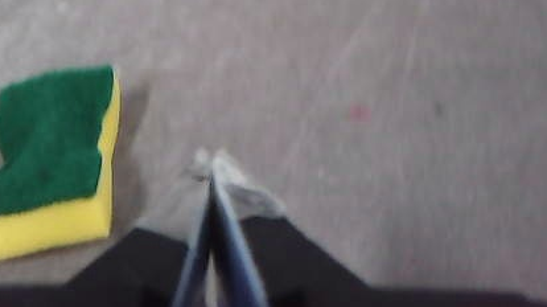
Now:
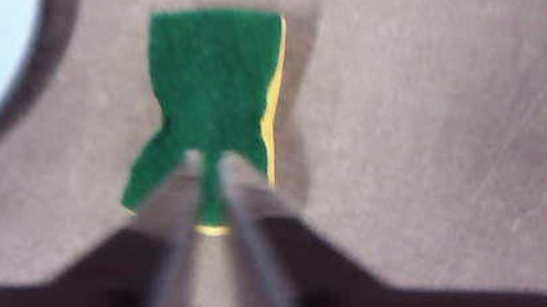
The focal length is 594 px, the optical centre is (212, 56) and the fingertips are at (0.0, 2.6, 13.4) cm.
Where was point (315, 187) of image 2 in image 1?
[150, 197]
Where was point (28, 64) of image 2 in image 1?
out of view
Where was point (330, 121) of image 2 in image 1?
[162, 149]
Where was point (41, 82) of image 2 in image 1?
out of view
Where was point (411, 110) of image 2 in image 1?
[227, 127]
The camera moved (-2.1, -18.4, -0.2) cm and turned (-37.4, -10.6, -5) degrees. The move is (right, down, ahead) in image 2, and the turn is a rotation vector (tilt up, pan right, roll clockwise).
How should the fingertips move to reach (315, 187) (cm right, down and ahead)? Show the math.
Same point in image 1: (150, 197)
Lens distortion: small
Without the rotation = (150, 197) rotated by (37.4, 10.6, 5) degrees = (269, -211)
Disparity in y = -211 − 187 = -398 px
Pixels from centre = -211 − 56 = -267 px
Depth = (focal length × move down − pixels from centre × move ahead) ÷ disparity = (594 × (-18.4) − (-267) × (-0.2)) ÷ (-398) = (-10929.6 − 53.4) ÷ (-398) = -10983 ÷ (-398) = 27.6 cm
Right of the camera = (x − centre x) × depth ÷ focal length = (315 − 212) × 27.6 ÷ 594 = 4.8 cm
Down from the camera = (y − centre y) × depth ÷ focal length = (187 − 56) × 27.6 ÷ 594 = 6.1 cm
From the fingertips = (right, down, depth) − fingertips = (4.8, 6.1, 27.6) − (0.0, 2.6, 13.4) = (4.8, 3.5, 14.2) cm
If I closed now, would that point be between the fingertips? no
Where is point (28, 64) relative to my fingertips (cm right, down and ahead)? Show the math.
Same point in image 1: out of view, so can't triangulate
Depth ≈ 35.3 cm
Right of the camera = (x − centre x) × depth ÷ focal length = (28 − 212) × 35.3 ÷ 594 = -10.9 cm
Down from the camera = (y − centre y) × depth ÷ focal length = (64 − 56) × 35.3 ÷ 594 = 0.5 cm
From the fingertips = (right, down, depth) − fingertips = (-10.9, 0.5, 35.3) − (0.0, 2.6, 13.4) = (-10.9, -2.1, 21.9) cm
If I closed now, would that point be between the fingertips? no
